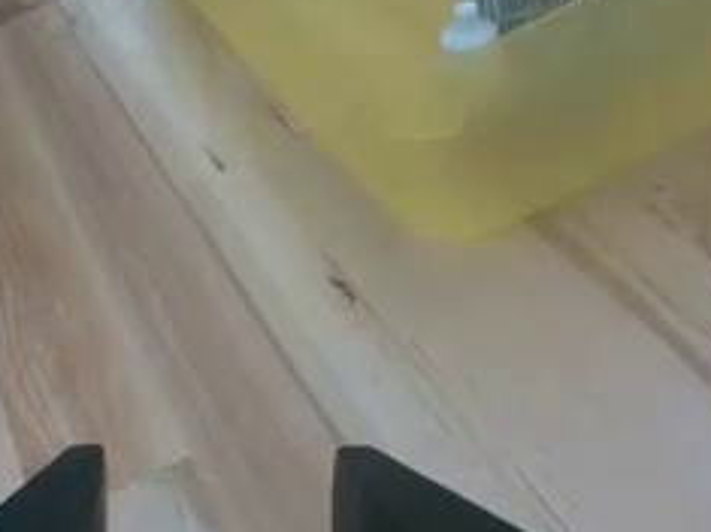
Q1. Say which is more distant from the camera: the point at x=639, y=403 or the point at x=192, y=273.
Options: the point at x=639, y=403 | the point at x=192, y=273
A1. the point at x=192, y=273

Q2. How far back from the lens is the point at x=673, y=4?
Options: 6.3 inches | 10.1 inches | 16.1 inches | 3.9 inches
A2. 10.1 inches

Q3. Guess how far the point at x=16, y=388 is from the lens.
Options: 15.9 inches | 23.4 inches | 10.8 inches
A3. 10.8 inches

